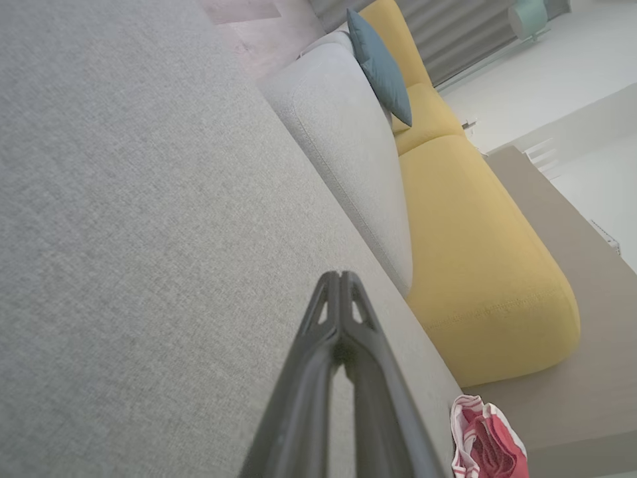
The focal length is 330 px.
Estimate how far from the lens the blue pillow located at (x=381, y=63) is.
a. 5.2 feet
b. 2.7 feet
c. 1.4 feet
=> a
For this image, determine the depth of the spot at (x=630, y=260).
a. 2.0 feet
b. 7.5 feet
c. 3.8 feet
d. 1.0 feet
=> c
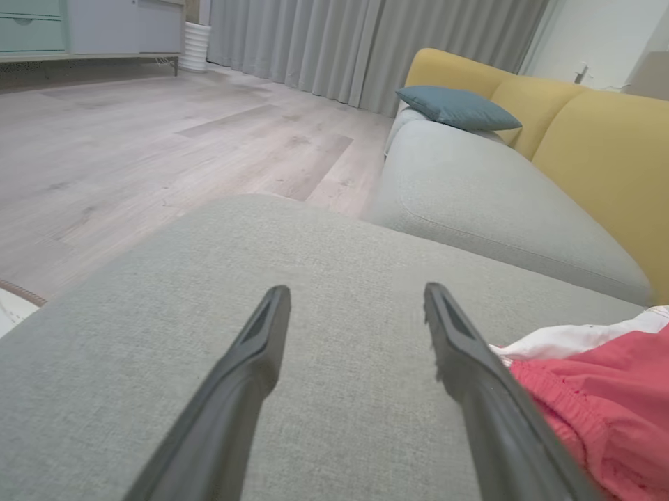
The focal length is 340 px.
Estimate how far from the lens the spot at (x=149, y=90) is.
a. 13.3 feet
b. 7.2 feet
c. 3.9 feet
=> b
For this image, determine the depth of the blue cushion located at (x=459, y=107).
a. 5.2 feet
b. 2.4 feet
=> a
